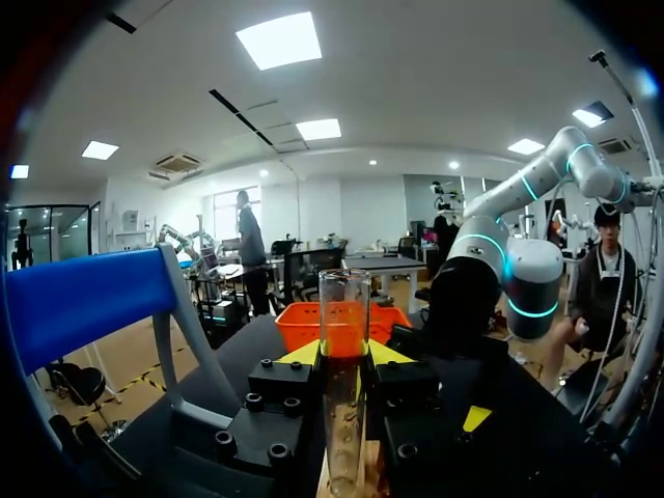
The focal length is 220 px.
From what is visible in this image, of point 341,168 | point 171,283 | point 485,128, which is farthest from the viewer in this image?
point 341,168

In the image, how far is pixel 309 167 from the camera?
4.334 meters

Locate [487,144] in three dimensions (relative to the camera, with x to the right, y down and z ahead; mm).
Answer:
(2653, -2128, 3014)

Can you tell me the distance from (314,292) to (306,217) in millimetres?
3778

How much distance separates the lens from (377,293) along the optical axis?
107.88 inches

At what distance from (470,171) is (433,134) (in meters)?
2.194

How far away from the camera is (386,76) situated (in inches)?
64.07

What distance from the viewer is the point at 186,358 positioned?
154.5cm

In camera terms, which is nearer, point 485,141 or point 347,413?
point 347,413

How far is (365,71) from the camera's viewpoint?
1.552 m

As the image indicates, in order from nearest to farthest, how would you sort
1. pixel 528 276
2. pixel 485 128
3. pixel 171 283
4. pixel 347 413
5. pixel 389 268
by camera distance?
pixel 347 413, pixel 171 283, pixel 528 276, pixel 389 268, pixel 485 128

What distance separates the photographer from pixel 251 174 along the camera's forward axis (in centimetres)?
421.8

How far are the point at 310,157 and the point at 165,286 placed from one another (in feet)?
13.366

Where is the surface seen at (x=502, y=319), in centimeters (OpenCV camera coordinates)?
(177.8, 65.9, 192.7)

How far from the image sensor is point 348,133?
3.074 metres

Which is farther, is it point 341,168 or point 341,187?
point 341,187

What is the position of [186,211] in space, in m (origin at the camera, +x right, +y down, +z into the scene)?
(-3.975, -1.240, 4.456)

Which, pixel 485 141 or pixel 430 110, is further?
pixel 485 141

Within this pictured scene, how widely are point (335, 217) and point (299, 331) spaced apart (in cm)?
475.3

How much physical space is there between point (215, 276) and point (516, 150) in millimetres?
5170

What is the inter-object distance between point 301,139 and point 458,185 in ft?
13.540

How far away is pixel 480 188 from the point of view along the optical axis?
4.979 m

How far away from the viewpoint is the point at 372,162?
420.7 centimetres
